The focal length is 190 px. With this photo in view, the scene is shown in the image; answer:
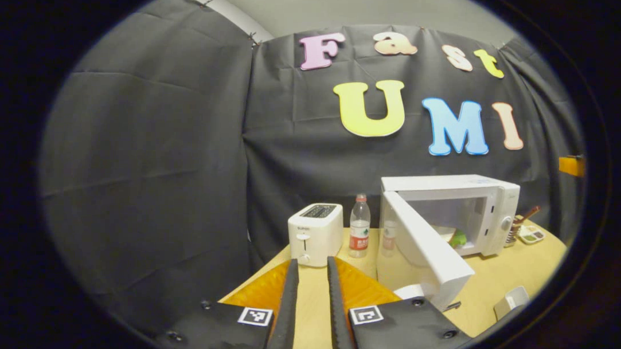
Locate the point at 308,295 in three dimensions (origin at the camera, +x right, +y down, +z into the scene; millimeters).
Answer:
(-4, 329, 348)

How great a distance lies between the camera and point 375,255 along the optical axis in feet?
1.753

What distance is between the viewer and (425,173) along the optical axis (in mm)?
715

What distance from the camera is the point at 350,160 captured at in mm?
815

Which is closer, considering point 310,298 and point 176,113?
point 310,298

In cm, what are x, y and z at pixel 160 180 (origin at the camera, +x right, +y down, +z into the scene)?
(-54.3, 2.4, 50.2)

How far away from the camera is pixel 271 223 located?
96.4cm

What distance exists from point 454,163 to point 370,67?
70.4 centimetres

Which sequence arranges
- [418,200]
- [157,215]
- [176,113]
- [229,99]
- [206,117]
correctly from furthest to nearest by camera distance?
1. [229,99]
2. [206,117]
3. [176,113]
4. [157,215]
5. [418,200]

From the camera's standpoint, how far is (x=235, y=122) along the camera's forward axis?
2.895 ft

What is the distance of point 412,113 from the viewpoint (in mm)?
720

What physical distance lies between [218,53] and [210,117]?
0.465m

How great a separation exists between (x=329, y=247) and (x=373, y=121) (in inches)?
24.87

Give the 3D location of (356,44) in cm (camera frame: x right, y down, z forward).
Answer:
(27.9, -89.2, 81.8)

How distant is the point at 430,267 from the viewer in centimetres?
10.7

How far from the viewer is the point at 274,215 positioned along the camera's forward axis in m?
0.950

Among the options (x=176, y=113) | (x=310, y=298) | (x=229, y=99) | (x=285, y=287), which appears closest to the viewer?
(x=285, y=287)

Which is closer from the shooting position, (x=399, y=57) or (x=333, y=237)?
(x=333, y=237)

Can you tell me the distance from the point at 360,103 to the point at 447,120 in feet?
1.456

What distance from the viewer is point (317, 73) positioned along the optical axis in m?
0.875

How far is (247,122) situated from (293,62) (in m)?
0.511

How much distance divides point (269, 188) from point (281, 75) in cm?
75.1

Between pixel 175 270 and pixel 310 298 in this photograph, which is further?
pixel 175 270
